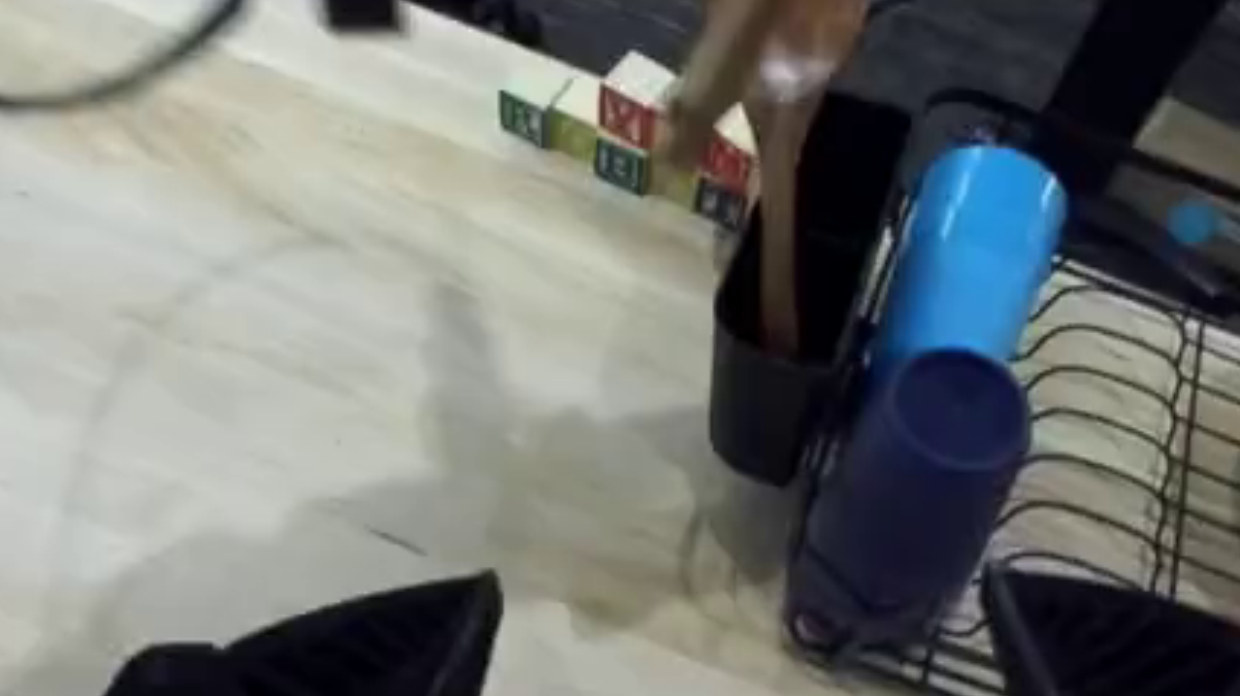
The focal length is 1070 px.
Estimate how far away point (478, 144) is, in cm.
59.1
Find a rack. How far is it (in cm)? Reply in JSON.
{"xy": [1136, 513], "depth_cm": 55.2}
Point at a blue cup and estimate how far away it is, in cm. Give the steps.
Position in the image: (982, 234)
Edge pixels: (901, 254), (1038, 292)
Apparent span = √((1038 − 901)² + (292 − 254)²) = 142 px
Real span ≈ 6.9 cm
Distance = focal length × real span ÷ apparent span = 1070 × 6.9 ÷ 142 = 52.0 cm
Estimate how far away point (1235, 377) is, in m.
0.605
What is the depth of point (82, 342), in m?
0.498
